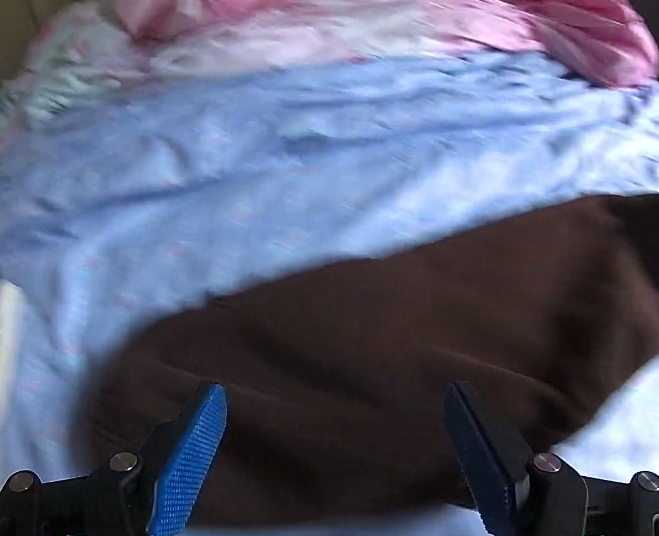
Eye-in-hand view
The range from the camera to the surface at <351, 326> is 0.262 m.
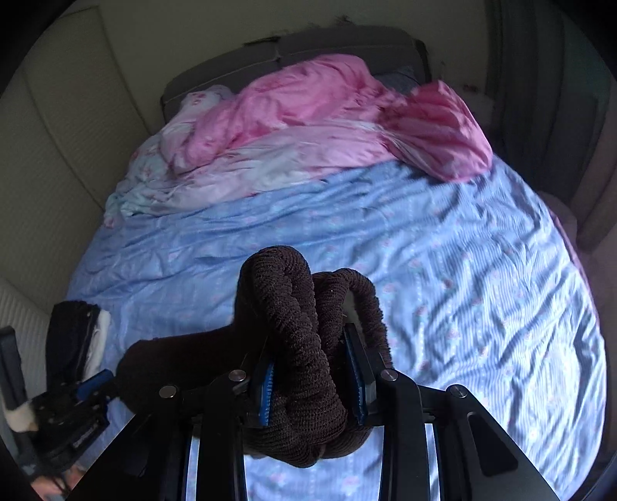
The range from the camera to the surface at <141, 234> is 0.574 m.
